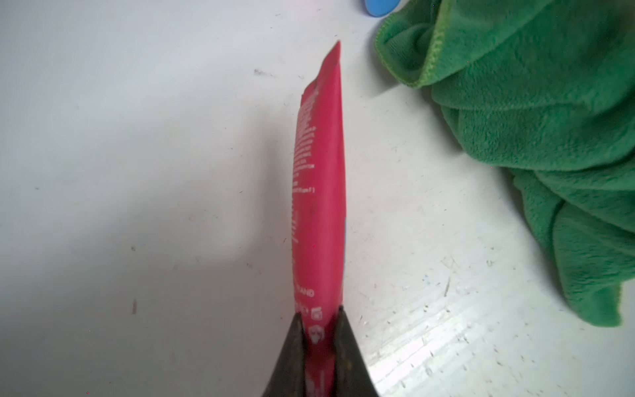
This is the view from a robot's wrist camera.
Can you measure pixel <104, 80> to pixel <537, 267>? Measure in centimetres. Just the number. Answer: 31.7
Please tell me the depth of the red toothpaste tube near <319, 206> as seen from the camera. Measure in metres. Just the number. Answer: 0.079
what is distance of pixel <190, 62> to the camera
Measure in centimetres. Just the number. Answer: 16.6
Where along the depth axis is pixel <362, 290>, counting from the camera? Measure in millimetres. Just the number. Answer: 133
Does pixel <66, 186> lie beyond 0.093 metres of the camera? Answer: Yes.
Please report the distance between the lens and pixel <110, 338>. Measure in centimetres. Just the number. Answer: 12.7
